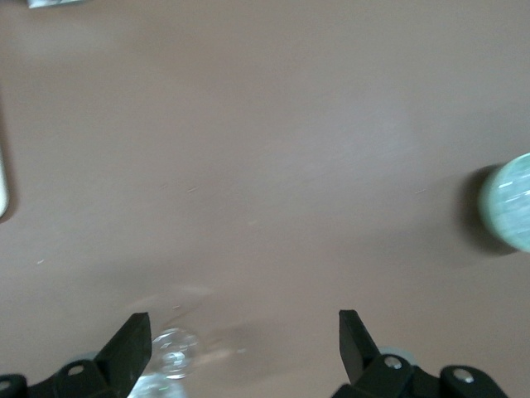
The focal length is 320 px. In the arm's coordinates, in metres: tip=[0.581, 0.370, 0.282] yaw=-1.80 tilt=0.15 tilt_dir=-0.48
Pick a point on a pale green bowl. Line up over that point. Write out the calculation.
Pale green bowl: at (505, 194)
Going straight down, the gripper lands at: (249, 249)
Gap right in the image ≈ 0.349 m
Gap up in the image ≈ 0.071 m
Image right, in the arm's axes = (cos(yaw), sin(yaw)) = (cos(-1.80), sin(-1.80)) = (-0.227, -0.974)
Image up, in the arm's axes = (-sin(yaw), cos(yaw)) = (0.974, -0.227)
Move = gap right × image right + gap up × image up = 0.349 × (-0.227, -0.974) + 0.071 × (0.974, -0.227) = (-0.010, -0.356) m
New position = tip + move = (0.581, 0.370) + (-0.010, -0.356) = (0.571, 0.014) m
Distance to move = √((-0.010)² + (-0.356)²) = 0.356 m
Lined up before the move (within 0.02 m)? 0.356 ≥ 0.02, so no
